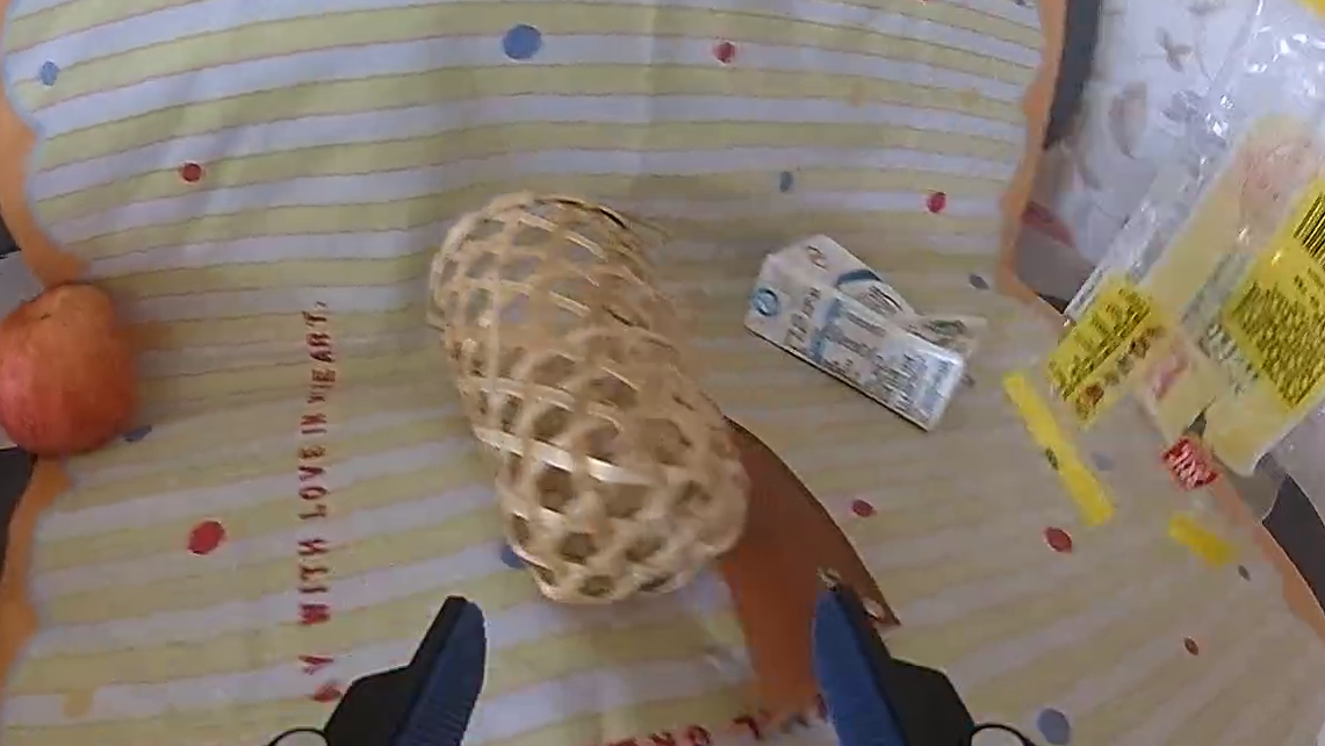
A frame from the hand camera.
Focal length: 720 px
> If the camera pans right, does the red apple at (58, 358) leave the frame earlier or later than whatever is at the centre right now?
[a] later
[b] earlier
b
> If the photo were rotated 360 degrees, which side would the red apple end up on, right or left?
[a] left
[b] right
a
